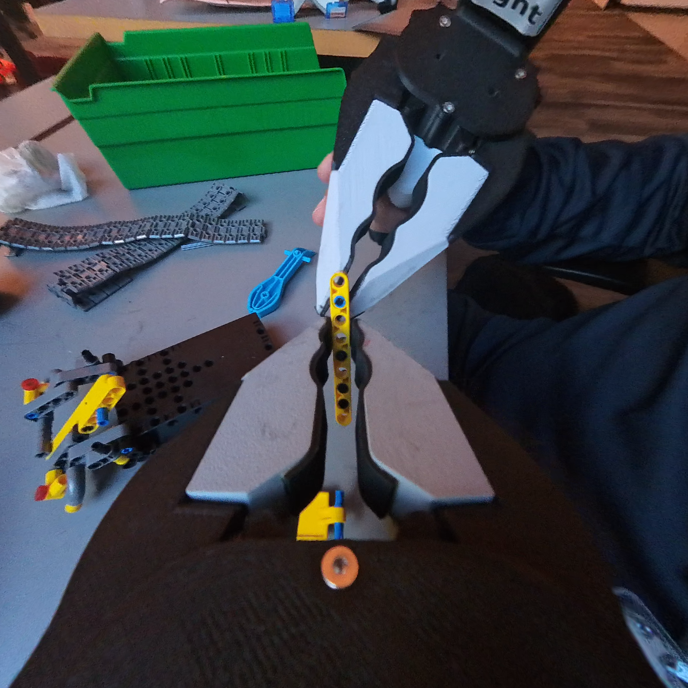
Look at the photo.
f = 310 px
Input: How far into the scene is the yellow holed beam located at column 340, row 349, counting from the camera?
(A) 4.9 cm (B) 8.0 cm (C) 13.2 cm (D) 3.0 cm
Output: (C)
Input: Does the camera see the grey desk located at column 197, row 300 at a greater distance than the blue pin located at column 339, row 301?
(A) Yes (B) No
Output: (A)
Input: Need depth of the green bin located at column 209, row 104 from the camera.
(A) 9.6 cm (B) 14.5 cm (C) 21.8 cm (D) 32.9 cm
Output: (D)
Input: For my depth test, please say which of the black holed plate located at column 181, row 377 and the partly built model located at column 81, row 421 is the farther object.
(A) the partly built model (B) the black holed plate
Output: (B)
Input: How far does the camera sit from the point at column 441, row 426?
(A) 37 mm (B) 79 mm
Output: (B)
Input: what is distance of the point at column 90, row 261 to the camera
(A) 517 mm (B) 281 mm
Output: (B)
